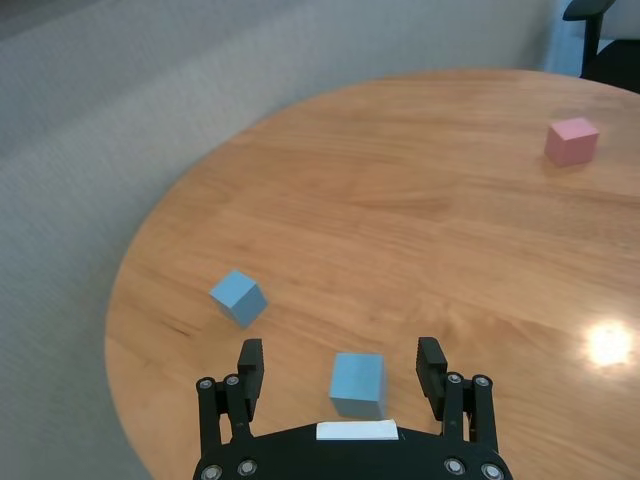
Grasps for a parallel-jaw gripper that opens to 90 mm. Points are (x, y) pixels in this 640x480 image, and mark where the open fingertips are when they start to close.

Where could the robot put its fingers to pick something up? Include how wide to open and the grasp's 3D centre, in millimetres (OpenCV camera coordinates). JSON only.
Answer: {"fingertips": [[204, 312], [281, 300]], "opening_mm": 70, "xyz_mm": [-62, 53, 335]}

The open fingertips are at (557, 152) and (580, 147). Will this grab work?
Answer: No

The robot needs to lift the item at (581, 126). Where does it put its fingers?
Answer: [[539, 156], [598, 144]]

